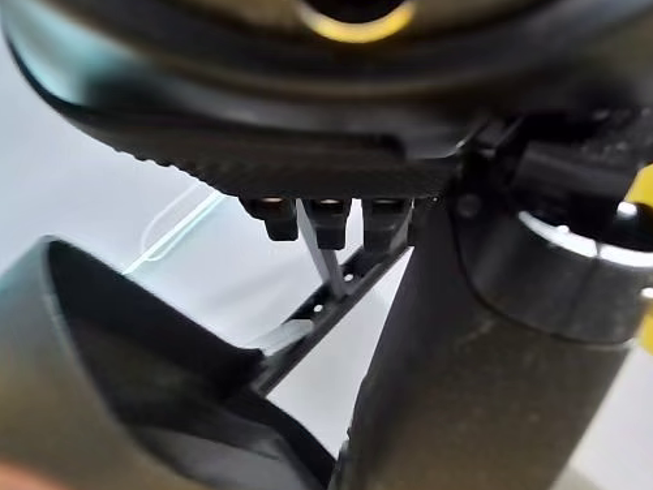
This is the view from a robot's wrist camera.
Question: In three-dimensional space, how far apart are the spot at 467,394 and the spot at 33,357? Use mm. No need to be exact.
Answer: From the spot at 467,394 to the spot at 33,357 it is 107 millimetres.

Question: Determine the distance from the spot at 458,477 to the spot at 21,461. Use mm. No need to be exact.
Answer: A straight line from the spot at 458,477 to the spot at 21,461 would be 105 millimetres long.

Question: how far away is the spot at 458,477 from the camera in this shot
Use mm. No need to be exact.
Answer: The depth at the spot at 458,477 is 69 millimetres.

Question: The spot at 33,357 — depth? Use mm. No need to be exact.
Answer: Seen from the camera, the spot at 33,357 lies at a depth of 106 millimetres.

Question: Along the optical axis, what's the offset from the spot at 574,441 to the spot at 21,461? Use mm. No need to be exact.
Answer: Depth-wise, the spot at 21,461 exceeds the spot at 574,441 by 40 millimetres.

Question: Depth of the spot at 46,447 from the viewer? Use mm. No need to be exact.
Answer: The spot at 46,447 appears at a camera distance of 102 millimetres.

